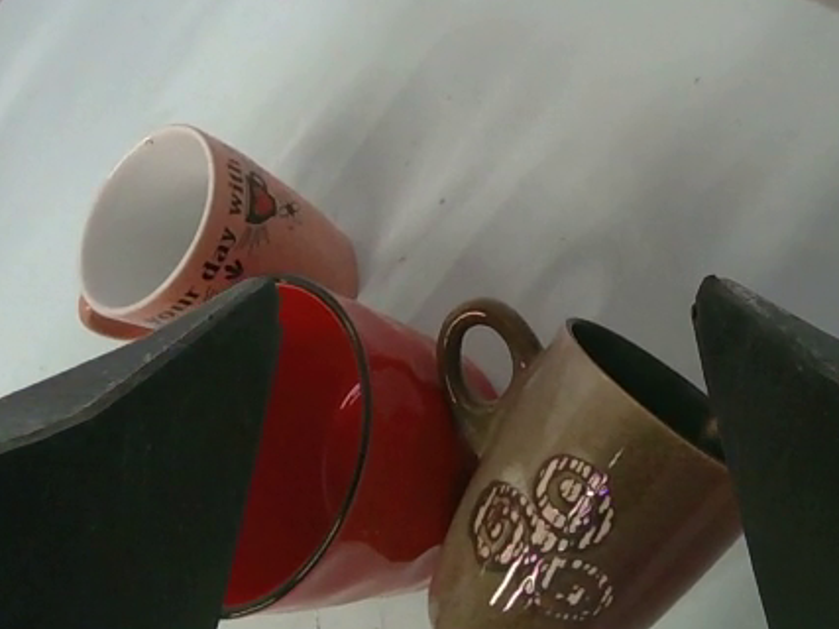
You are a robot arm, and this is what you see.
Prompt: Relative to my gripper, is the mug at x=162, y=240 on the left or the right?
Response: Left.

Prompt: Along the gripper's pointing direction, would the mug at x=162, y=240 lie beyond a 0.065 meters advance? True or false?
Response: True.

